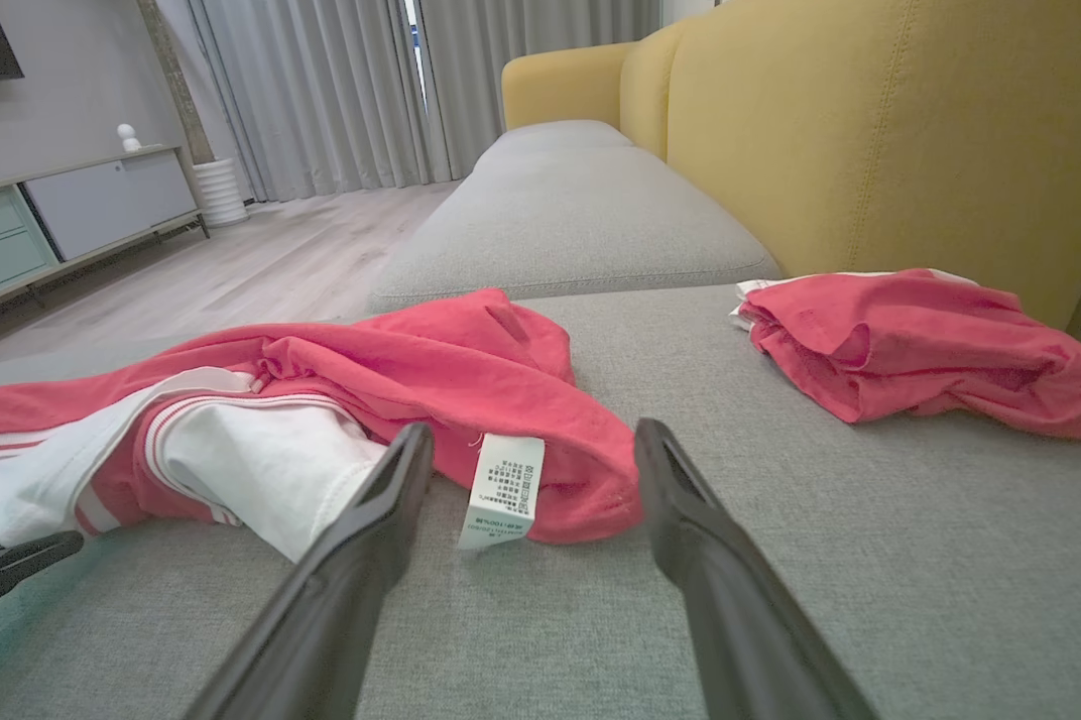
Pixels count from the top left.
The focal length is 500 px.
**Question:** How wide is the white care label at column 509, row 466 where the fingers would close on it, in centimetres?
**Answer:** around 2.5 centimetres

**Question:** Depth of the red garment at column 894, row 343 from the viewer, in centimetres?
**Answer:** around 22.9 centimetres

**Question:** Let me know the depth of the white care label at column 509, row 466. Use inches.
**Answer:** around 7.7 inches

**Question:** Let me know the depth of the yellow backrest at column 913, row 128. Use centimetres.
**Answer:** around 45.8 centimetres

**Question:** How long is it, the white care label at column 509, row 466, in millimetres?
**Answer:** around 44 millimetres

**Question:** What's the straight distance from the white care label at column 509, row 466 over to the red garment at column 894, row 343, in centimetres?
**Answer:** around 19.0 centimetres

